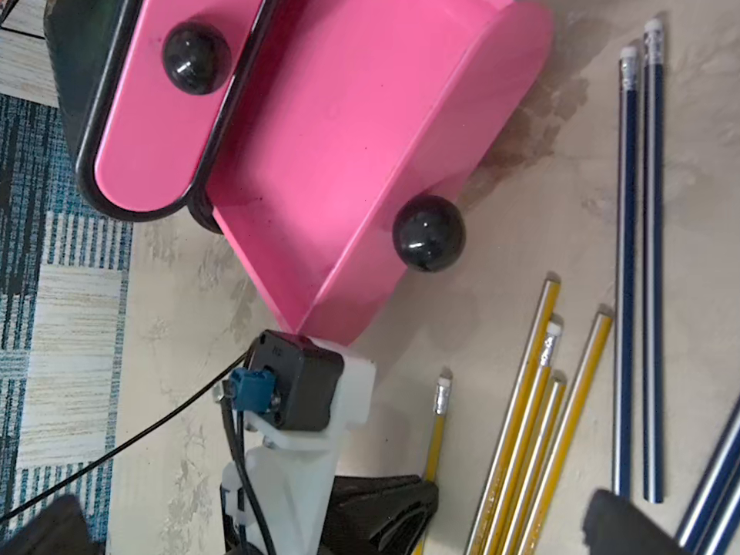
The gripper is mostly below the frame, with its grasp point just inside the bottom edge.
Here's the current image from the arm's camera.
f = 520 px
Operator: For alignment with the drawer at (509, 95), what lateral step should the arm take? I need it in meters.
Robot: 0.071 meters right to line up with the drawer at (509, 95).
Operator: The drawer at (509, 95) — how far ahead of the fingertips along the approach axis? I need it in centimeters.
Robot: I'd say 15.7 centimeters.
